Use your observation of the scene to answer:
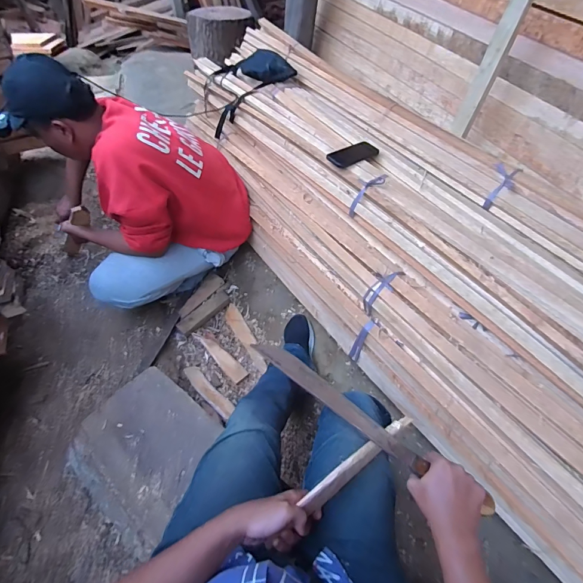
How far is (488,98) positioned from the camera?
3.550ft

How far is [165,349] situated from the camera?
4.196ft

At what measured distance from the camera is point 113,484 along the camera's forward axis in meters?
0.89

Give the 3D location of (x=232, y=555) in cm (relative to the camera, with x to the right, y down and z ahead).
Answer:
(-8.6, 38.5, 50.8)

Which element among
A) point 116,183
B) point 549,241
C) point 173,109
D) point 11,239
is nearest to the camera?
point 549,241

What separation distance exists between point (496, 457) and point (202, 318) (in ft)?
3.38

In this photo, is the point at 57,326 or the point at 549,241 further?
the point at 57,326

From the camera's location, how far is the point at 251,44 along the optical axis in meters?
1.74

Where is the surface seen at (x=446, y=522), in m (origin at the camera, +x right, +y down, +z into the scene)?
(0.205, 0.306, 0.462)

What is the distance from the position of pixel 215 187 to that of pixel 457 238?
75.6cm

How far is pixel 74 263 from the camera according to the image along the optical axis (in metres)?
1.53

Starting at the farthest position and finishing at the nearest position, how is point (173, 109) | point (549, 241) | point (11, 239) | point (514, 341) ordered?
point (173, 109) → point (11, 239) → point (549, 241) → point (514, 341)

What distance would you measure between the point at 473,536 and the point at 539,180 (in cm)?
89.0

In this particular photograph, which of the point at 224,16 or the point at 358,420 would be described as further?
the point at 224,16

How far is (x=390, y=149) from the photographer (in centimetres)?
113.7

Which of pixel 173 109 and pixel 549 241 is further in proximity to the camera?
pixel 173 109

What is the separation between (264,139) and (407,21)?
663 mm

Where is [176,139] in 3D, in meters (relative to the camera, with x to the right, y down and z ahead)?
(-0.350, -0.463, 1.061)

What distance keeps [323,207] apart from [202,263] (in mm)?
482

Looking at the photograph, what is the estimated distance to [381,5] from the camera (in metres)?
1.36

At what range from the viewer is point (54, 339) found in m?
1.32

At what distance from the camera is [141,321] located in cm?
132.7

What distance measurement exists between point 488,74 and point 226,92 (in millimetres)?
1008
